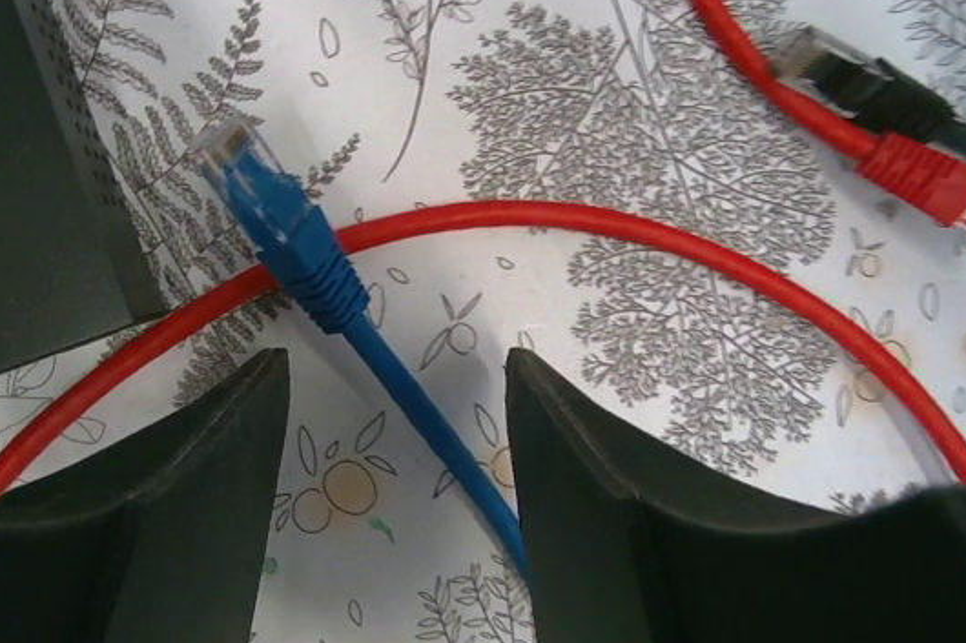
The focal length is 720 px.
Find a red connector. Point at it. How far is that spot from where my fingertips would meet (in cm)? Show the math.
Where the fingertips would meet: at (394, 366), depth ≈ 14.9 cm
Red connector: at (917, 173), depth ≈ 15.2 cm
Ahead = object depth − fingertip depth = 15.2 − 14.9 = 0.3 cm
Right of the fingertips ≈ 11.2 cm
Down from the fingertips ≈ -4.1 cm
Straight-line distance = √(ahead² + right² + down²) = √(0.3² + 11.2² + (-4.1)²) = 11.9 cm
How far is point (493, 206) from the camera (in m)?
0.157
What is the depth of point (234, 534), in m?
0.103
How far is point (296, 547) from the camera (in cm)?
15.9
